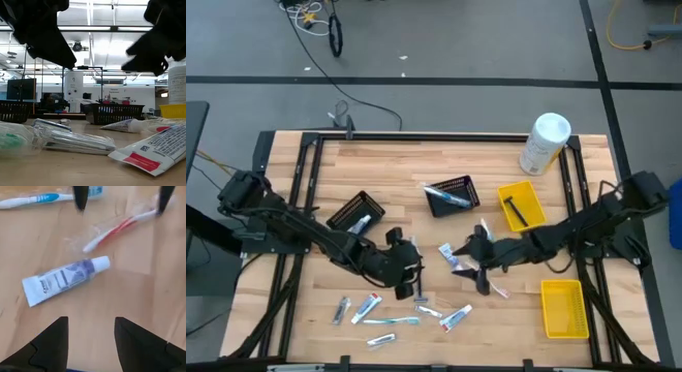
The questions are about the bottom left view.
Please work out how wide the white toothpaste tube @ (66, 279) is.
Roughly 2.7 cm.
Let me know the length of the white toothpaste tube @ (66, 279).
Roughly 10.0 cm.
Estimate the camera's range to the wrapped red toothbrush @ (120, 228).
Roughly 27.1 cm.
